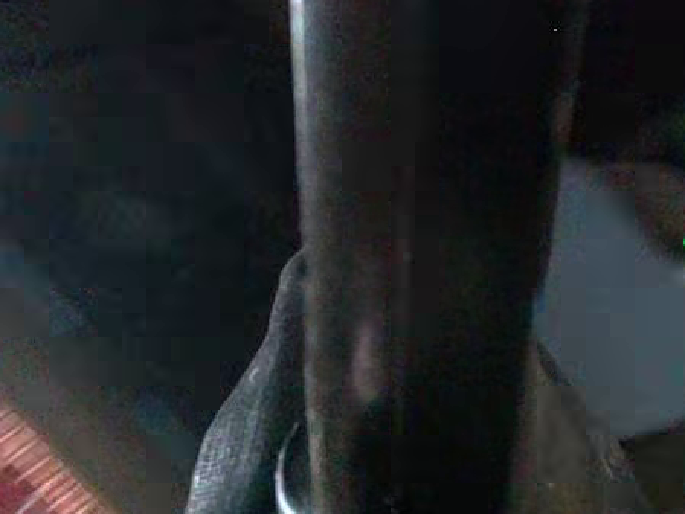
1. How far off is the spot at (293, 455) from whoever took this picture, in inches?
2.3
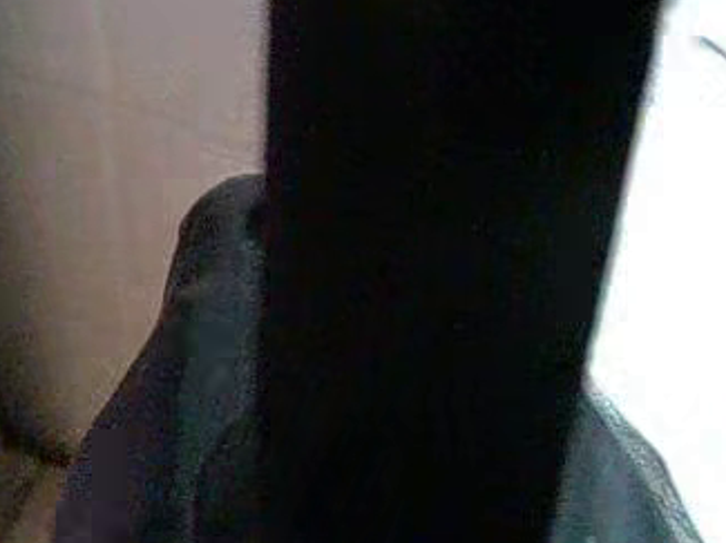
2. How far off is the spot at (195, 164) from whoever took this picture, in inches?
22.6
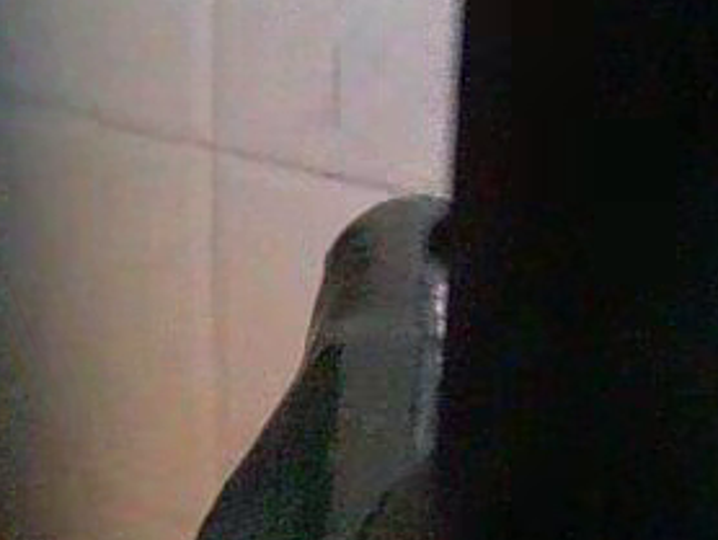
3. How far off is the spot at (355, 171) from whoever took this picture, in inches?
19.7
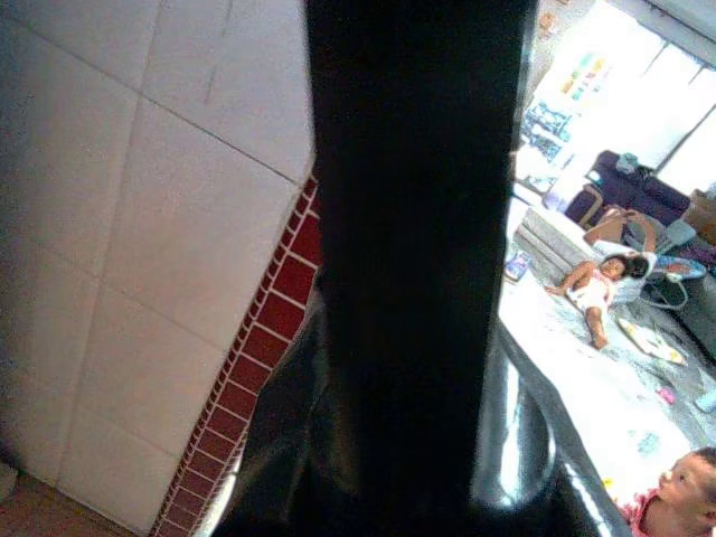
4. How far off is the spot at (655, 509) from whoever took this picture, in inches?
42.3
